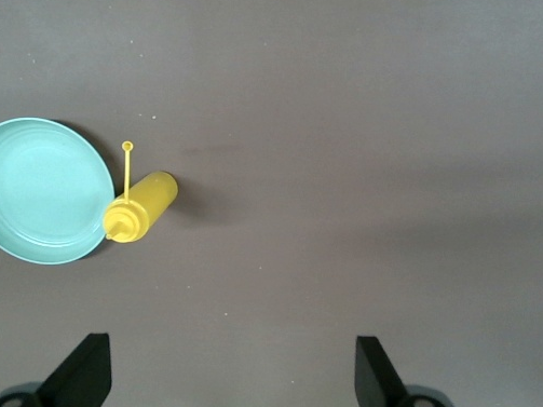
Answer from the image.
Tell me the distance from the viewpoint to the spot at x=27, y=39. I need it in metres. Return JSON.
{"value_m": 0.508}

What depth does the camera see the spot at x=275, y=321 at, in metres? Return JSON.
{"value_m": 0.612}

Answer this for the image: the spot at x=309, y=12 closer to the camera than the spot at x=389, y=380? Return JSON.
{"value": false}

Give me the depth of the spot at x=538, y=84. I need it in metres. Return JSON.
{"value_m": 0.517}

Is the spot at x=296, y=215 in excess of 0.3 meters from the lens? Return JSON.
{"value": true}

